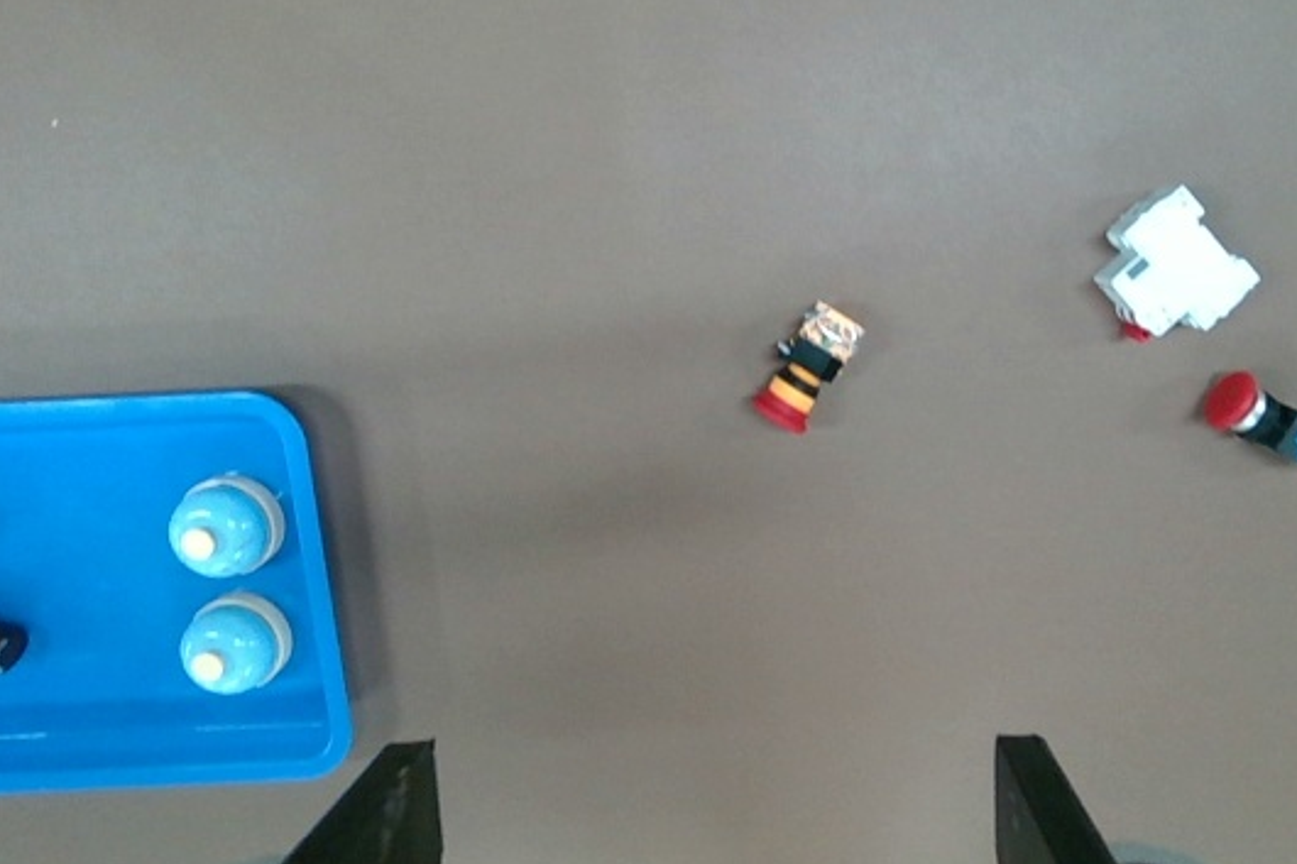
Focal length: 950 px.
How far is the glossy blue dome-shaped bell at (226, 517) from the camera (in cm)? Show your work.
Physical span ~ 6.2 cm
Endpoints: (226, 476), (226, 576)
Apparent span = 576 - 476 = 100 px
Distance = focal length * physical span / apparent span = 950 * 6.2 / 100 = 58.9 cm
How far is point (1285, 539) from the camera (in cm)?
61.1
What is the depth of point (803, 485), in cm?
60.8
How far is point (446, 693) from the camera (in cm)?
64.5
